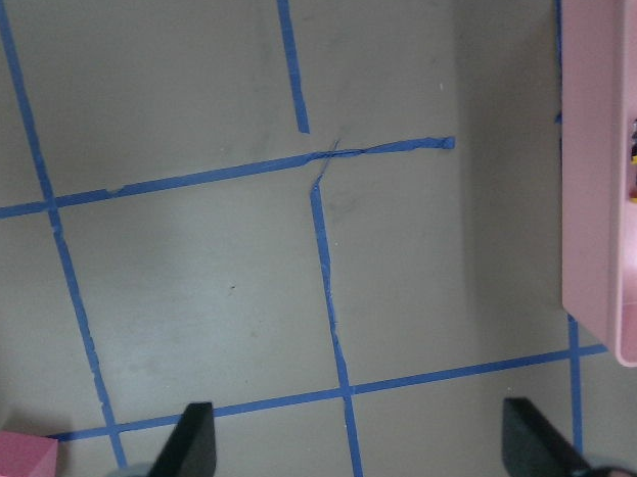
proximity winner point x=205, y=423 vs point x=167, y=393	point x=205, y=423
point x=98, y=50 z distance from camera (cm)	41.2
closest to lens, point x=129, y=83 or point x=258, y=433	point x=129, y=83
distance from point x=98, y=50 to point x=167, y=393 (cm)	33.1
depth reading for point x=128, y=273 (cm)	45.3
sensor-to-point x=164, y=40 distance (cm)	41.2
